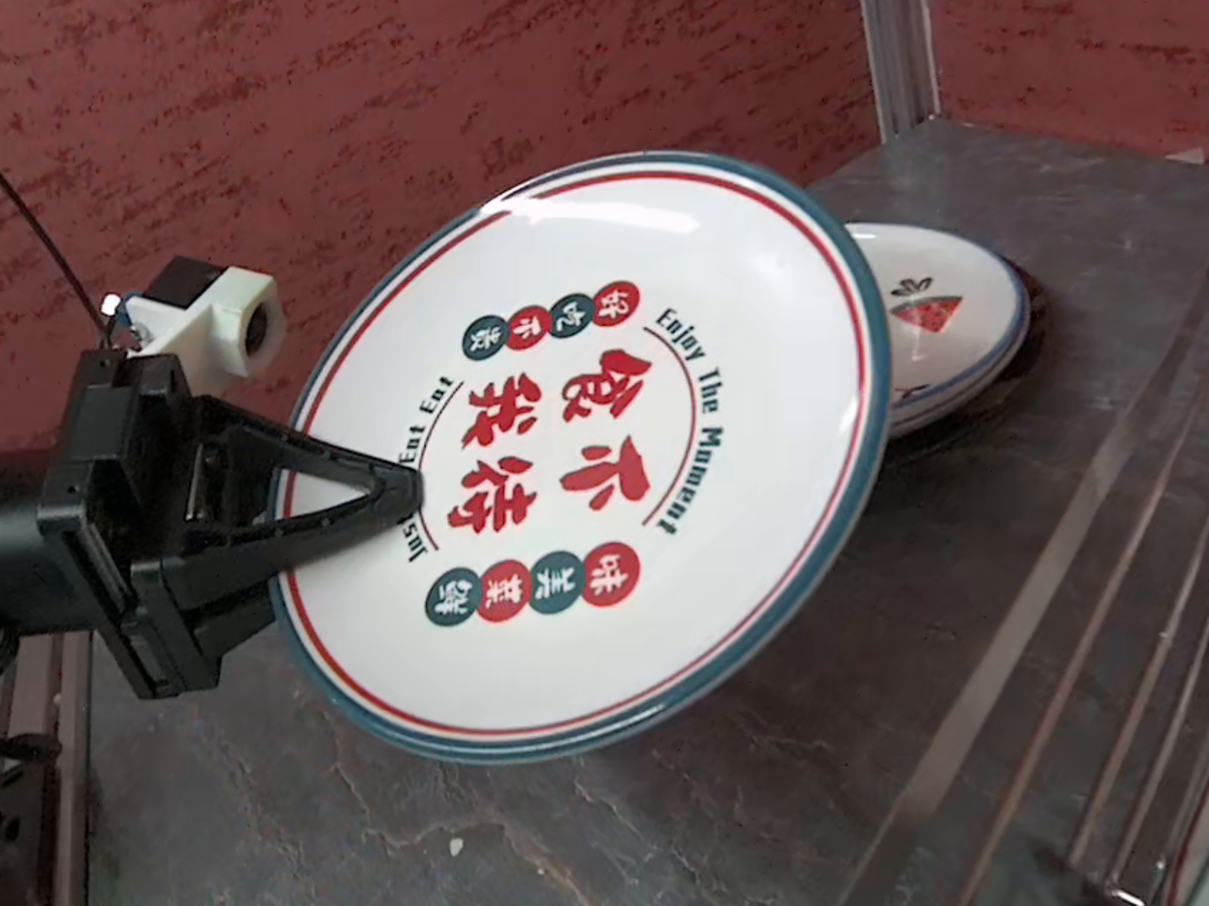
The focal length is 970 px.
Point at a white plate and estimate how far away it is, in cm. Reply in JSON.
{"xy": [615, 363], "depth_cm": 31.1}
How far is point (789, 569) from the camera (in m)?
0.23
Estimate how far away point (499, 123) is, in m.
0.70
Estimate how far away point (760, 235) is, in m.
0.29
